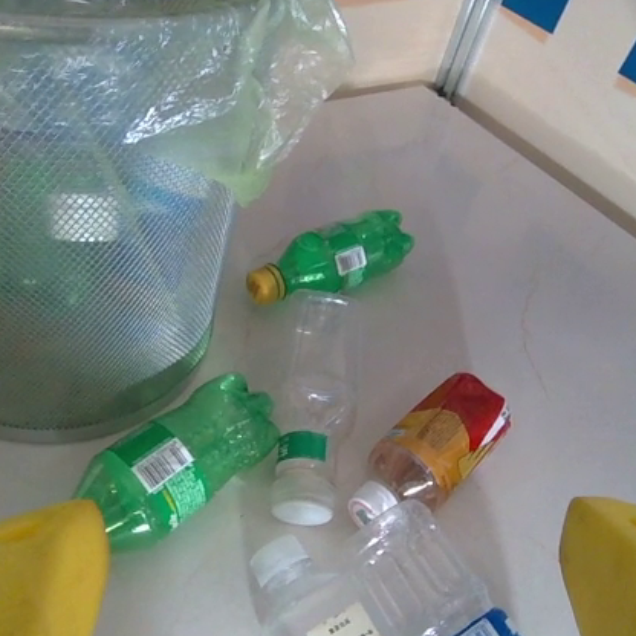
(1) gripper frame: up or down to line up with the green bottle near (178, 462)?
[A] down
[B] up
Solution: A
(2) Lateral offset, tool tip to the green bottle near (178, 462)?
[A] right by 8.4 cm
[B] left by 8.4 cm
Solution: B
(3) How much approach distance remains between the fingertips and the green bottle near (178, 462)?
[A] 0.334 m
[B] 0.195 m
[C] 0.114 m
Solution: B
